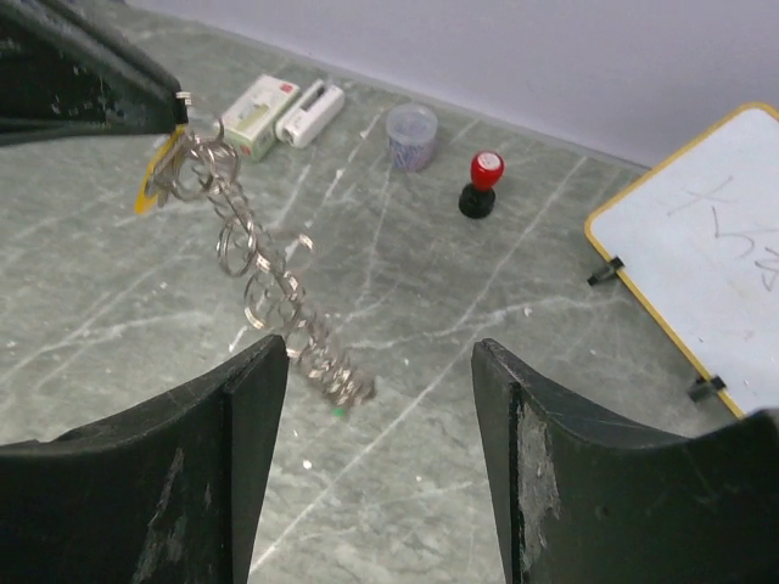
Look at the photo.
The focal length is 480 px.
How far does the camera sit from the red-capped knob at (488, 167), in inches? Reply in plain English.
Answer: Measured from the camera, the red-capped knob at (488, 167) is 19.7 inches away.
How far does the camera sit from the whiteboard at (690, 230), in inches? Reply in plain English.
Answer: Measured from the camera, the whiteboard at (690, 230) is 19.0 inches away.
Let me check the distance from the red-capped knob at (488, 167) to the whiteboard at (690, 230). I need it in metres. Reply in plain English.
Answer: The vector from the red-capped knob at (488, 167) to the whiteboard at (690, 230) has a length of 0.215 metres.
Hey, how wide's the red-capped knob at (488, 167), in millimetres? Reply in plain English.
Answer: The red-capped knob at (488, 167) is roughly 33 millimetres across.
